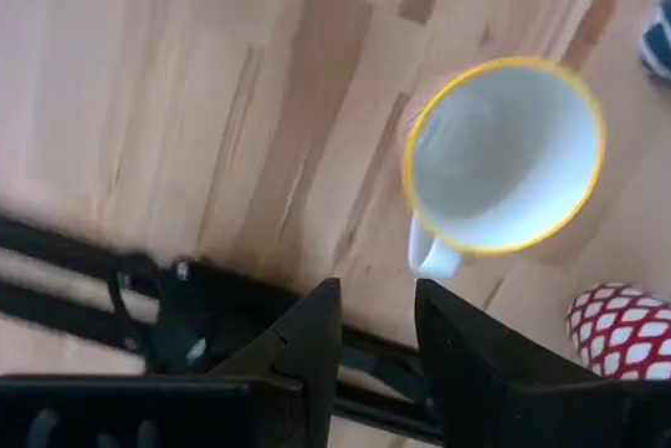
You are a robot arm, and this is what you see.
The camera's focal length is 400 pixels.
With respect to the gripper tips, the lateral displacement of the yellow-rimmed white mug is 95 mm right.
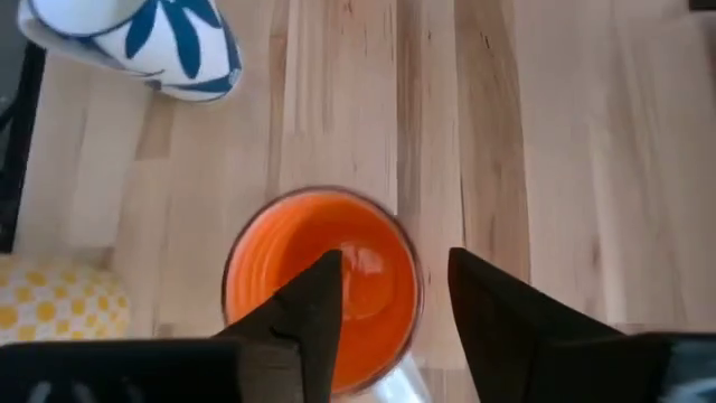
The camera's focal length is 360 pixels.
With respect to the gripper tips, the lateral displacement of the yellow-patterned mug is 189 mm left.
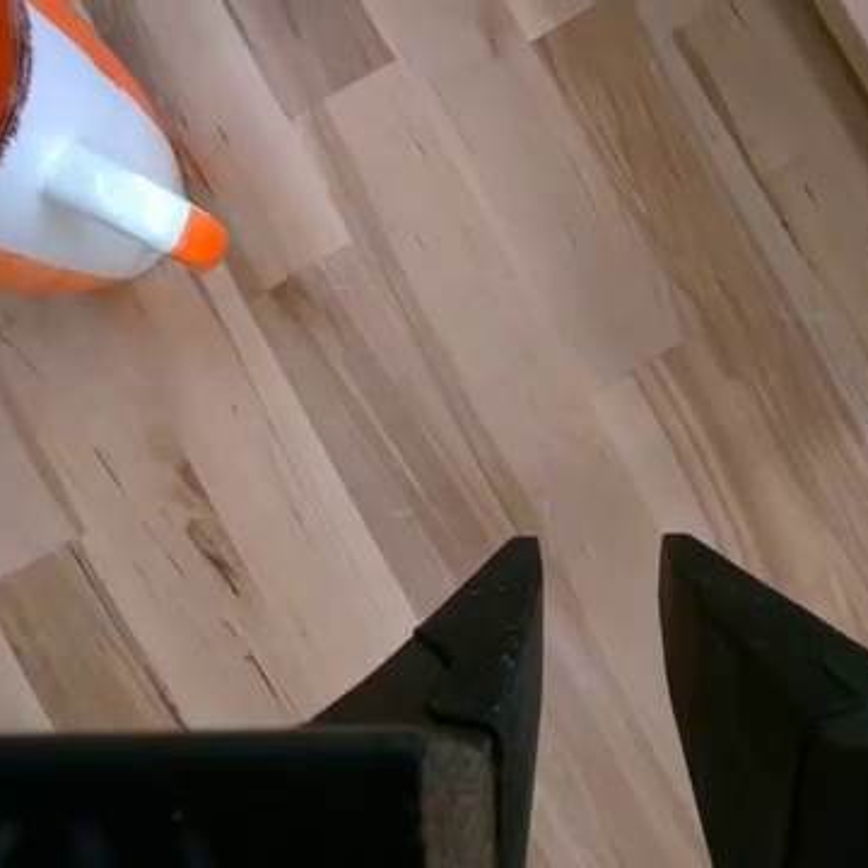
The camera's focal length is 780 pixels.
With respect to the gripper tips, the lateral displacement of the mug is 130 mm left.
